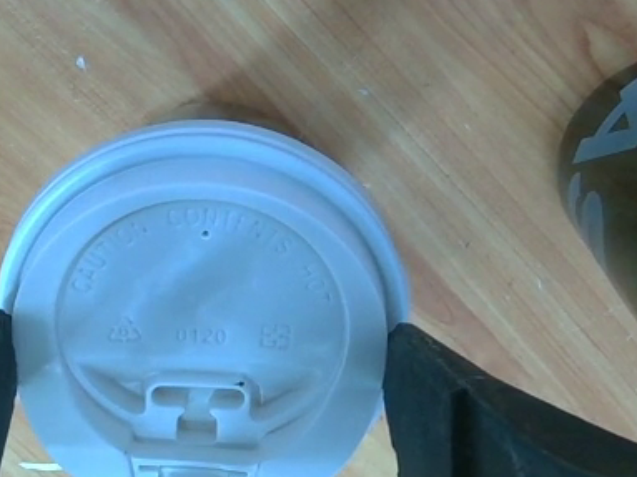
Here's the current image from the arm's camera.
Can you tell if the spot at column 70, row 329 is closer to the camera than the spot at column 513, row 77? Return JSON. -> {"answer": true}
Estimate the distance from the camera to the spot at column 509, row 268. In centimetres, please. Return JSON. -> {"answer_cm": 25.8}
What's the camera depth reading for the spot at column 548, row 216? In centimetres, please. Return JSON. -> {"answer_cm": 25.2}
